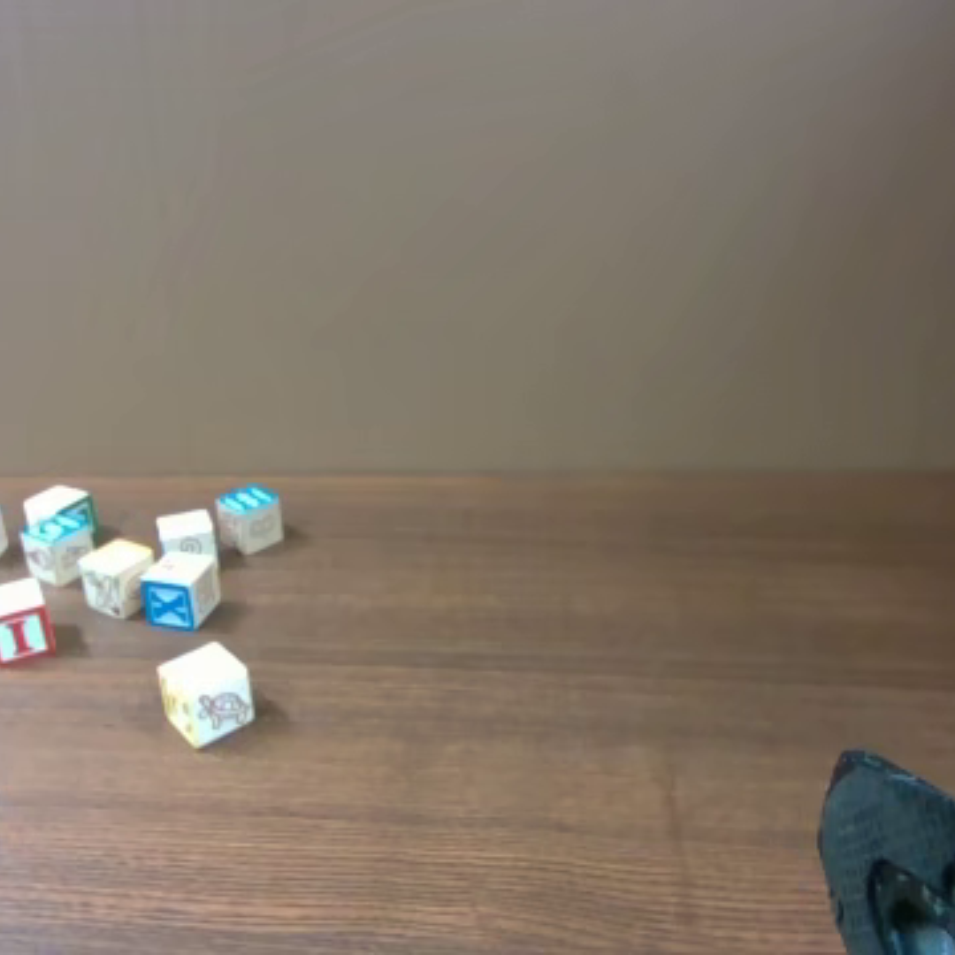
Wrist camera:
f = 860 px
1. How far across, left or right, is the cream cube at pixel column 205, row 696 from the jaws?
left by 3 inches
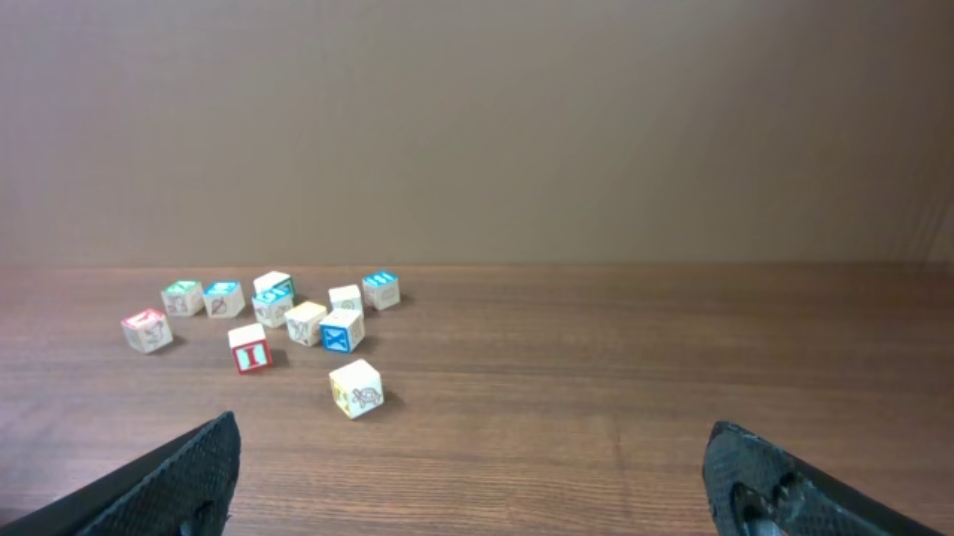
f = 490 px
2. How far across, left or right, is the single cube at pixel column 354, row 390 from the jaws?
left by 4 inches
